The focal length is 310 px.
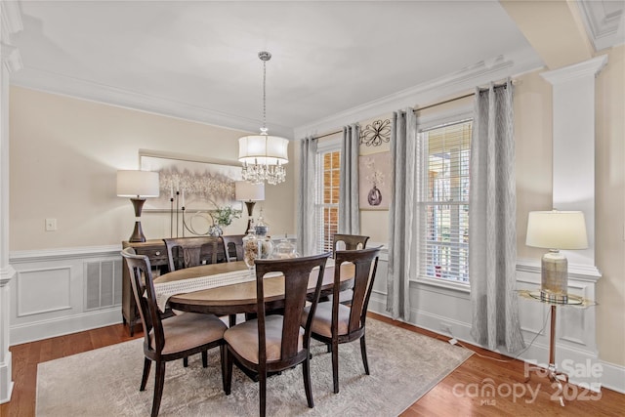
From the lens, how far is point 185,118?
13.5 ft

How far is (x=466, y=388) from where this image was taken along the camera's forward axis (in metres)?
2.29

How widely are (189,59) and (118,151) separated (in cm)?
157

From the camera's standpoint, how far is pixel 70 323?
3.28 m

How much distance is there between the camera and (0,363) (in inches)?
83.8

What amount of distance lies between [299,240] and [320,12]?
132 inches

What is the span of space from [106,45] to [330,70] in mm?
1928

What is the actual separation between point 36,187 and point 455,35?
412 centimetres

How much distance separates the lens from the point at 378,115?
12.9 ft

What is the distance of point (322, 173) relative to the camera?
4816mm

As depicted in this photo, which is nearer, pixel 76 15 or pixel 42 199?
pixel 76 15

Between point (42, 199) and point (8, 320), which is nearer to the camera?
point (8, 320)

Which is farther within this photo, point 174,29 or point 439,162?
point 439,162

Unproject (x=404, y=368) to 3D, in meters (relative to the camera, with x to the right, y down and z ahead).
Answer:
(0.75, 1.31, 2.53)

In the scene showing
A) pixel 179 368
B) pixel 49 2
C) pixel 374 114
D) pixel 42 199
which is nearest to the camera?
pixel 49 2

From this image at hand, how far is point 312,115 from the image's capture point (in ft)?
14.7

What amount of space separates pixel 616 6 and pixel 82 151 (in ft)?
15.6

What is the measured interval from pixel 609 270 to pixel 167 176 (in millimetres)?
4436

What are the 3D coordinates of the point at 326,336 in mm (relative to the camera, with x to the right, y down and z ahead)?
(102, 921, 2230)

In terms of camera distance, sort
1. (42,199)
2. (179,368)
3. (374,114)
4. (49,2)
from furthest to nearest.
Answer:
1. (374,114)
2. (42,199)
3. (179,368)
4. (49,2)

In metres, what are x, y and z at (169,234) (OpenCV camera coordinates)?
(-1.83, 0.34, 3.96)

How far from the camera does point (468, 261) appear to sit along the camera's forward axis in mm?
3049

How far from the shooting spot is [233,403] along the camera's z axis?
2076mm
